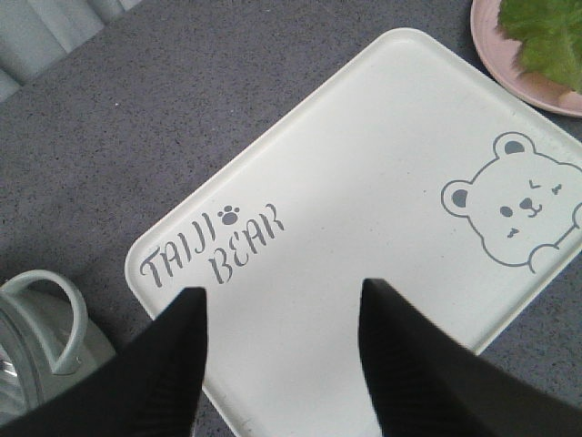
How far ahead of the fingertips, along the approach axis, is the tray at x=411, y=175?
About 28.8 cm along the axis.

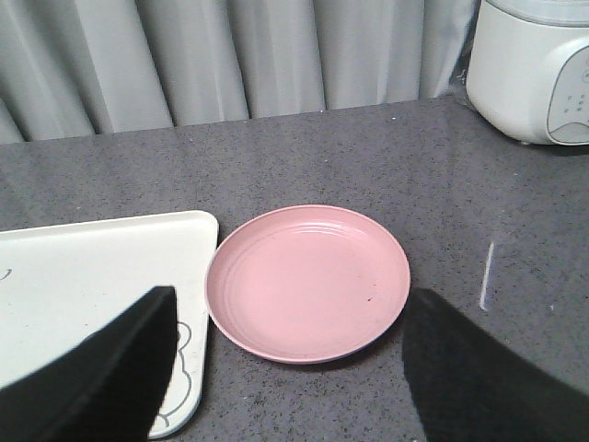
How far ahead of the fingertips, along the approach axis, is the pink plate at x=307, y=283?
About 29.9 cm along the axis.

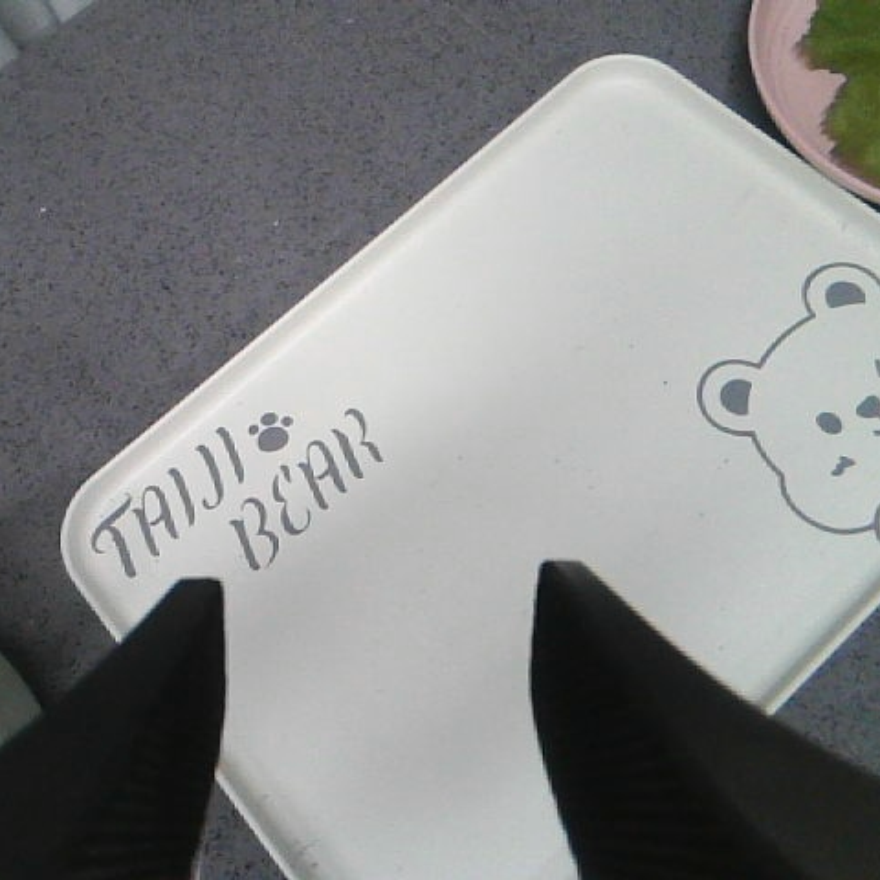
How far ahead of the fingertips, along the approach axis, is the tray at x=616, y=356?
About 28.7 cm along the axis.

